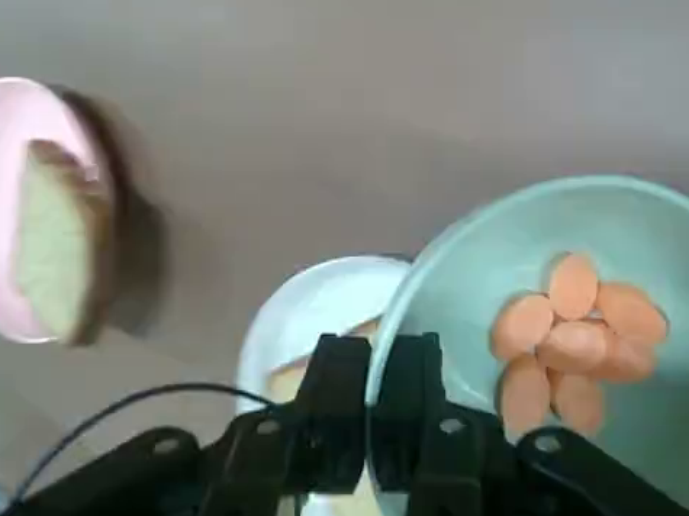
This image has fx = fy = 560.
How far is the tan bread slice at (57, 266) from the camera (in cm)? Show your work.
True span ≈ 12.0 cm
Edge pixels: (51, 330), (70, 156)
Span in pixels = √((70 − 51)² + (330 − 156)²) = 175 px
Depth = focal length × true span ÷ span in pixels = 560 × 12.0 ÷ 175 = 38.4 cm
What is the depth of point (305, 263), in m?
0.332
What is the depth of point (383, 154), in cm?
30.4
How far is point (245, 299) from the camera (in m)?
0.356
